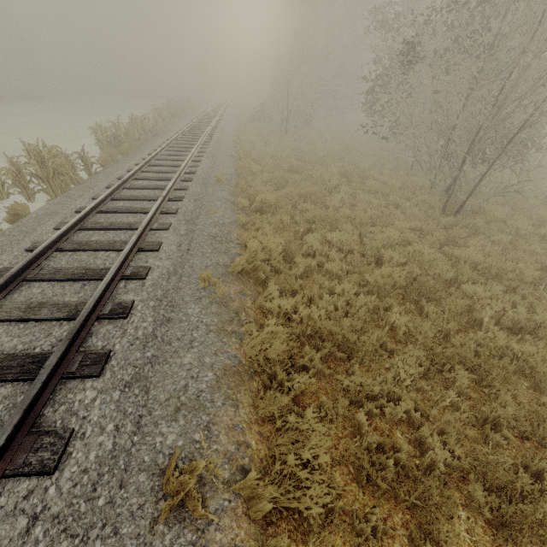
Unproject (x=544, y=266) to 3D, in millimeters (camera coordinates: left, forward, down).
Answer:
(-7097, 7176, -191)

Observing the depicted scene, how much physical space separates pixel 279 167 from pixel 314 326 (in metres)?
11.4

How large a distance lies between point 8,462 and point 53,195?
9624 mm

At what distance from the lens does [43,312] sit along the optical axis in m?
4.00

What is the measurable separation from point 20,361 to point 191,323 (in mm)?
2035

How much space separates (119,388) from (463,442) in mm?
4186

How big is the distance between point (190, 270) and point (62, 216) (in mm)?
4065

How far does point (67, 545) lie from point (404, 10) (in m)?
24.1

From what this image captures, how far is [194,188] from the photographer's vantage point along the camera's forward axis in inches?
362

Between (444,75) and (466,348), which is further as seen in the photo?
(444,75)

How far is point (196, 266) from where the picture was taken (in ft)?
18.4

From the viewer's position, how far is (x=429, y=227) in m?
8.55

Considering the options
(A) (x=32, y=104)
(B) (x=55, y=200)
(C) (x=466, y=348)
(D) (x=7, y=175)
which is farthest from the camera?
(A) (x=32, y=104)

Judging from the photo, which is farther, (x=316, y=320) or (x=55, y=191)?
(x=55, y=191)

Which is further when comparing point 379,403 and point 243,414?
point 379,403

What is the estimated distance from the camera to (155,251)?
18.6 ft

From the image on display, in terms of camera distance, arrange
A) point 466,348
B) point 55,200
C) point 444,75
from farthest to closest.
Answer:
point 444,75
point 55,200
point 466,348

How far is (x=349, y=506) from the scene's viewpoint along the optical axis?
2.96 meters

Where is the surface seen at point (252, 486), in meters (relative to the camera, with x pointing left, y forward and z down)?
(0.20, 2.63, 2.05)

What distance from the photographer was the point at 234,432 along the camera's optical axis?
3086mm
